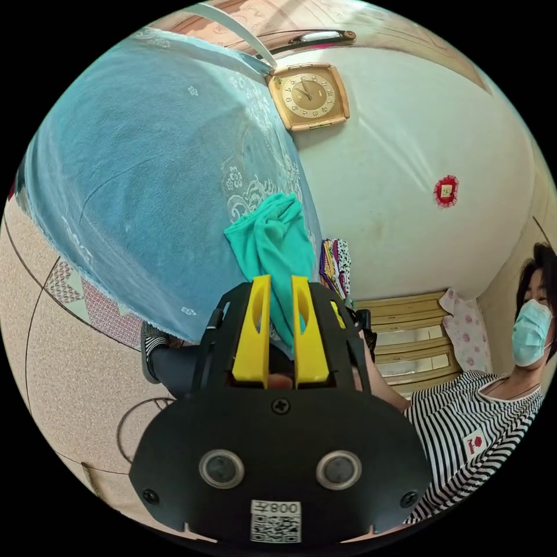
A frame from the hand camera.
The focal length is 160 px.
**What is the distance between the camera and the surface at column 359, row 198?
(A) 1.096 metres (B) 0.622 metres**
A

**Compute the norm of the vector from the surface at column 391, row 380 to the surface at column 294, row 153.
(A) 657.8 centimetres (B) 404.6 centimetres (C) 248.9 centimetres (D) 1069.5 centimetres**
C

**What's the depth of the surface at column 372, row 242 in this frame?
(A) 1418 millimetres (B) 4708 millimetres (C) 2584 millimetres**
A

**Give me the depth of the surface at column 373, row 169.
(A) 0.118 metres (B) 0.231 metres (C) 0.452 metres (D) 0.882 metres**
D

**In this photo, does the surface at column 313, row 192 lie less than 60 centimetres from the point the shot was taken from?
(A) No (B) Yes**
A

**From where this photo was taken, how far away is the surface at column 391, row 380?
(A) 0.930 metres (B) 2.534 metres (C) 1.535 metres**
C

